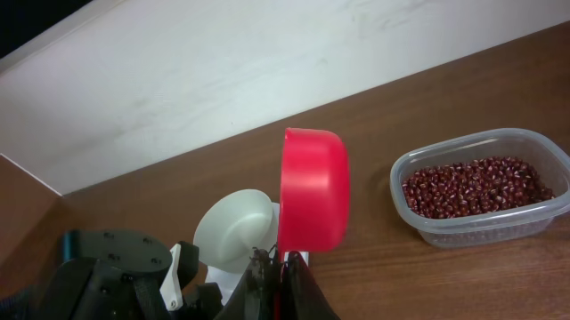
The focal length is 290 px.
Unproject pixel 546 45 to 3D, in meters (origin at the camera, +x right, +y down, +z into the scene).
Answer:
(0.466, -0.201, 0.507)

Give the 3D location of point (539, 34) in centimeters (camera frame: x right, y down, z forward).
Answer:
(48.1, -23.5, 53.7)

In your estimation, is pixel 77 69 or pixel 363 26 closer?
pixel 363 26

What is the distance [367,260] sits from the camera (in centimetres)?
36.0

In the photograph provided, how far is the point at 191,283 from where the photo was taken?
451mm

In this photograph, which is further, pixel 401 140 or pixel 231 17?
pixel 231 17

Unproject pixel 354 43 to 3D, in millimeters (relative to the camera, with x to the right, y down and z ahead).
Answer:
(145, -236, 583)

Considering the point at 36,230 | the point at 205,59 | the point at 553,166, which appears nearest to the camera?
the point at 553,166

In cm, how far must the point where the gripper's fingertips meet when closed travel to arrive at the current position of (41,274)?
17.2

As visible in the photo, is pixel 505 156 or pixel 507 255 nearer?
pixel 507 255

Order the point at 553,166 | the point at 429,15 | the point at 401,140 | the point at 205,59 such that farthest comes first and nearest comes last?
1. the point at 205,59
2. the point at 429,15
3. the point at 401,140
4. the point at 553,166

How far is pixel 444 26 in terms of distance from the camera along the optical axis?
1.802 feet

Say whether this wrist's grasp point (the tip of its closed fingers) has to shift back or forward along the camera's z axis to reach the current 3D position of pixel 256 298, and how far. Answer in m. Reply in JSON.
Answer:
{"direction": "back", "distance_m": 0.032}

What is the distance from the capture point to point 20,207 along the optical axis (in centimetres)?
86.1

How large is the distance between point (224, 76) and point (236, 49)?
2.77 inches

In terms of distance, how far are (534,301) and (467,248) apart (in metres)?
0.069

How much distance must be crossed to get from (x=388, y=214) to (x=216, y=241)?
9.70 inches

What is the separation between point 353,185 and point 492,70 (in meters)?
0.340

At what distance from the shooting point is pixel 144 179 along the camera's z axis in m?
0.788

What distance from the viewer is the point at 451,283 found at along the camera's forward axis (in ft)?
0.994

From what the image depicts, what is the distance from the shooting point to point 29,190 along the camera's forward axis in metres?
0.899

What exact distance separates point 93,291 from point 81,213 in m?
0.780

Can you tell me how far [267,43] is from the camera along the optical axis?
0.598m

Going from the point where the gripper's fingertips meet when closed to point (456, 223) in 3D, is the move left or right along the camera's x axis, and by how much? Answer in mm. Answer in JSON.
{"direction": "right", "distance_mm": 165}

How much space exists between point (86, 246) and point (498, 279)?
0.362 metres

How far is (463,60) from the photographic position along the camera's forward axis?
575 millimetres

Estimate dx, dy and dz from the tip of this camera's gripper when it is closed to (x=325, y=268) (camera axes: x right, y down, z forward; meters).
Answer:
(0.056, 0.108, 0.281)
